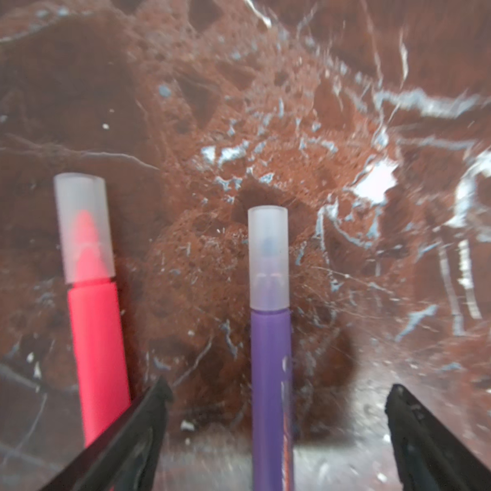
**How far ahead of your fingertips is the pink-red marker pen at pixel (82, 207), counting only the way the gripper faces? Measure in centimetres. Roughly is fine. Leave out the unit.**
3

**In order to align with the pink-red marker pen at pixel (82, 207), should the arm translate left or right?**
left

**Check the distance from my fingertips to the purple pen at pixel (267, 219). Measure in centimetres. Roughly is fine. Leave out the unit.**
6

